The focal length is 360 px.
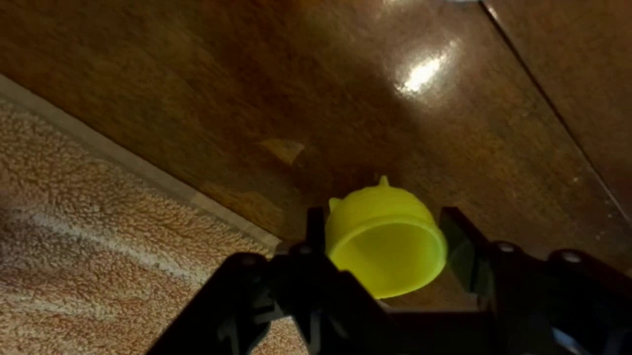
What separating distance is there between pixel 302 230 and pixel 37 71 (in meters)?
0.128

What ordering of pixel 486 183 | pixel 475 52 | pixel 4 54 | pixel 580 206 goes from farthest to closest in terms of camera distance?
pixel 580 206 → pixel 486 183 → pixel 475 52 → pixel 4 54

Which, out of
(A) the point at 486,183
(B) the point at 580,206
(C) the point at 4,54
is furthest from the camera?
(B) the point at 580,206

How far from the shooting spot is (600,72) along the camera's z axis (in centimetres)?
18.5

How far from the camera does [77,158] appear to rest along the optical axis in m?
0.148

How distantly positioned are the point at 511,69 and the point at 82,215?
20.8 cm

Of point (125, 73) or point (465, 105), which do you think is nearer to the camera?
point (125, 73)

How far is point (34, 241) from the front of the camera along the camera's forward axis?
16.0cm

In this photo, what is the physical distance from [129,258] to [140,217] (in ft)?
0.077

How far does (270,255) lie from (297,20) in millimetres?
115

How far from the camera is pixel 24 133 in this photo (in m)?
0.140

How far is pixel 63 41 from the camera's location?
0.127 m

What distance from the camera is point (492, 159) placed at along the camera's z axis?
196 mm

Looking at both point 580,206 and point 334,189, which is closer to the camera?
point 334,189

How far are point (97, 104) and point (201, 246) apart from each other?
79mm

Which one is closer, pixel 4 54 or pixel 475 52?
pixel 4 54

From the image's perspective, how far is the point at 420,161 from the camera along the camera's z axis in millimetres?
187

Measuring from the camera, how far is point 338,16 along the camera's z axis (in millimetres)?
145

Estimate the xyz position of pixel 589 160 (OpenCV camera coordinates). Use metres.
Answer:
(0.158, -0.011, 0.212)

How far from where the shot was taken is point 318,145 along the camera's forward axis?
17.0 centimetres

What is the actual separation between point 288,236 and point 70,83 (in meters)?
0.115

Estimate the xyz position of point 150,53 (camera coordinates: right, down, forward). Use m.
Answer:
(-0.063, -0.048, 0.136)

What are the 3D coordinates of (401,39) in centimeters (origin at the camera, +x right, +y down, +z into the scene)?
(3.5, -6.0, 15.5)
